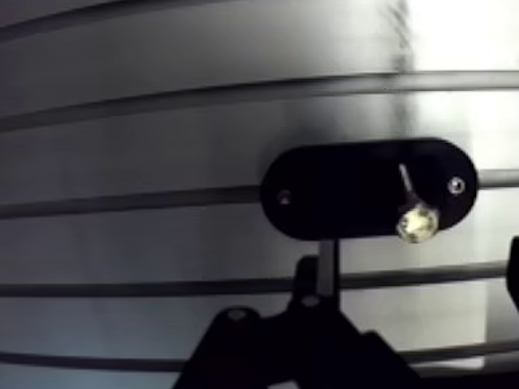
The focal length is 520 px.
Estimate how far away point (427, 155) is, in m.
0.239
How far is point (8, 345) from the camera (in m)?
0.277
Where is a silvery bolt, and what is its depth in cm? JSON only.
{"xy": [412, 213], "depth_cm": 19.9}
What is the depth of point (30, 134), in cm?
24.1
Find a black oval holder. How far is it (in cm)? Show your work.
Position in the image: (348, 191)
Endpoints: (259, 197), (478, 181)
Span in pixels = √((478 - 259)² + (197 - 181)²) = 220 px
Real span ≈ 10.5 cm
Depth = focal length · real span / span in pixels = 520 · 10.5 / 220 = 24.8 cm
